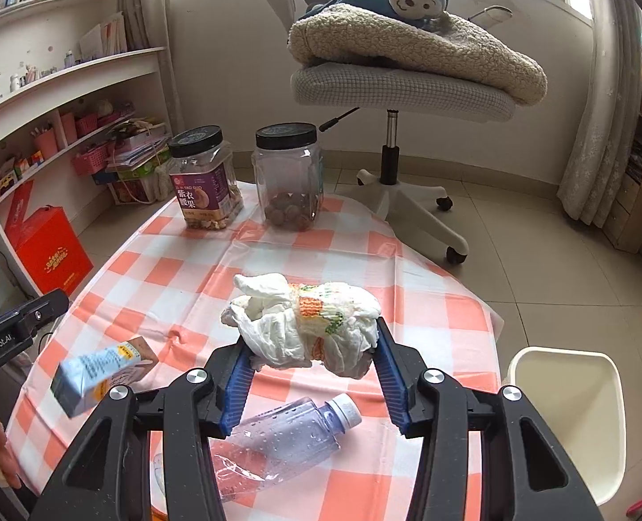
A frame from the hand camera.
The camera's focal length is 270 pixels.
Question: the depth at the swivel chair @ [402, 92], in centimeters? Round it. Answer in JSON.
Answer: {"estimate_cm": 37}

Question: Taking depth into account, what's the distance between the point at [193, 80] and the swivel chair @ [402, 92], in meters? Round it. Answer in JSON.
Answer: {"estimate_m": 1.15}

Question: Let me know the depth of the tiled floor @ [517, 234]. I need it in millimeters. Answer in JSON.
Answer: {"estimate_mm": 845}

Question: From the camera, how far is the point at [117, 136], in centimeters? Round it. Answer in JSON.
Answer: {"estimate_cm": 90}

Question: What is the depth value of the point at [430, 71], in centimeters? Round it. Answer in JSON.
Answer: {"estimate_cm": 38}

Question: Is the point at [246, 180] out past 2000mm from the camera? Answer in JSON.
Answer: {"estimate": false}

